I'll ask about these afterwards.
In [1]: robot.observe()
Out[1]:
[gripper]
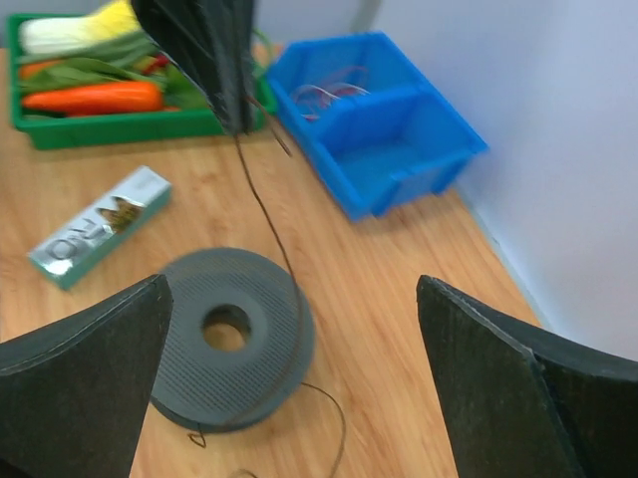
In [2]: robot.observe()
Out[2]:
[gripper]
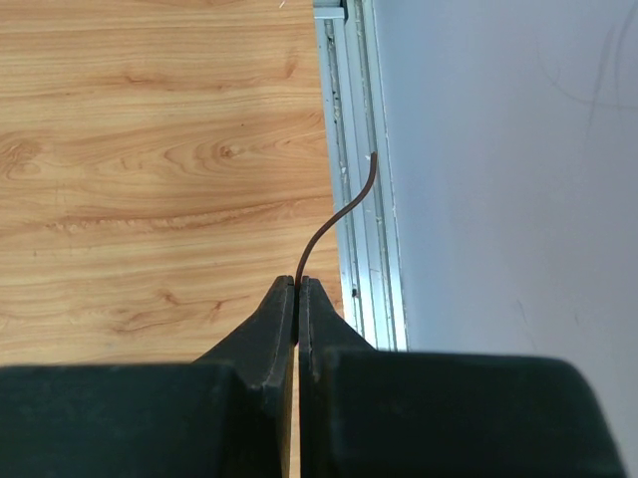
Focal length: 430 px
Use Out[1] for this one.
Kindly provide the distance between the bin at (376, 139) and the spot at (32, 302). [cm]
~58.0 cm
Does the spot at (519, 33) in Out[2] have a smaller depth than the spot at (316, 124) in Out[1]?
Yes
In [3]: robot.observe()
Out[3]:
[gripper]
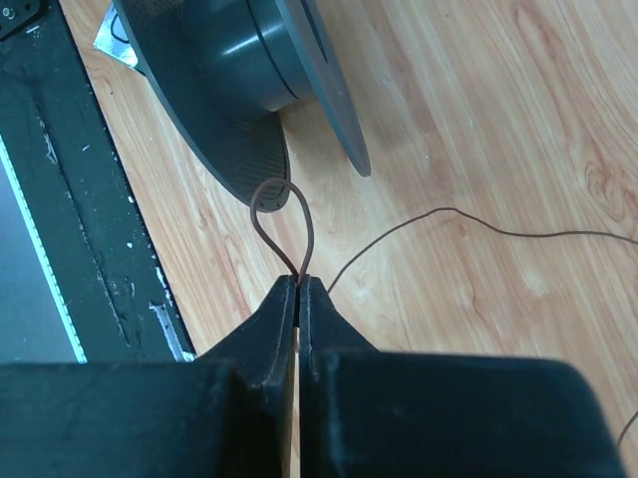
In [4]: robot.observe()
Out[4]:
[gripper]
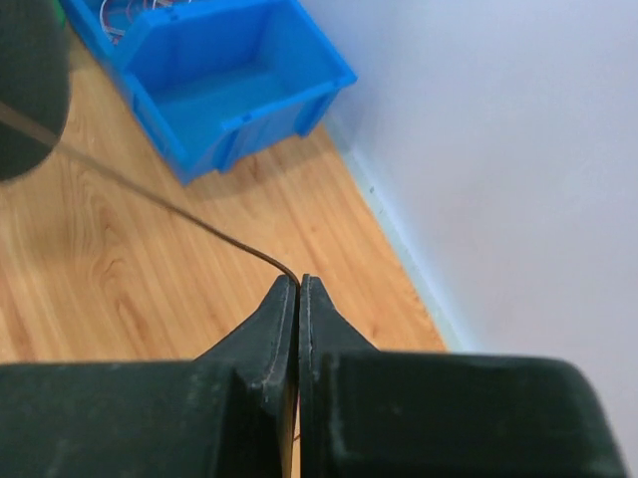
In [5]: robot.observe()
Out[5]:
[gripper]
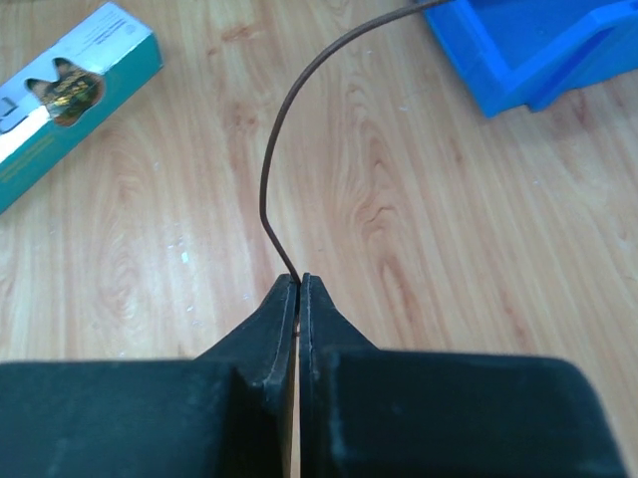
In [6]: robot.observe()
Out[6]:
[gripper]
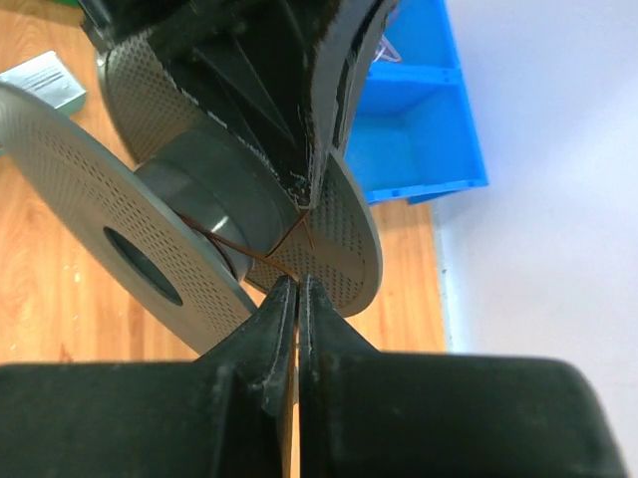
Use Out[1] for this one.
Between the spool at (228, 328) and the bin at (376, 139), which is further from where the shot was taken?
The bin
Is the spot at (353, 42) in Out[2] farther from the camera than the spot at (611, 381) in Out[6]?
No
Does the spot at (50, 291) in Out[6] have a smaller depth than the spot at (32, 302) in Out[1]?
Yes
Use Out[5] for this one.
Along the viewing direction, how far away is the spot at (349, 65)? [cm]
~37.8 cm
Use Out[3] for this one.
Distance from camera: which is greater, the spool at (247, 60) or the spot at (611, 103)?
The spot at (611, 103)
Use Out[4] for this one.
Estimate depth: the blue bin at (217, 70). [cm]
~58.1 cm
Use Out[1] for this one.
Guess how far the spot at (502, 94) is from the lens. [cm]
~69.2 cm
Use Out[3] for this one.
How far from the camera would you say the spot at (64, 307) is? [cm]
~42.3 cm
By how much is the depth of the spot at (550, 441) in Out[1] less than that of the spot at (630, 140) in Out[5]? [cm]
30.8 cm
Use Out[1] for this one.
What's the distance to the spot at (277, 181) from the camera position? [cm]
~67.7 cm
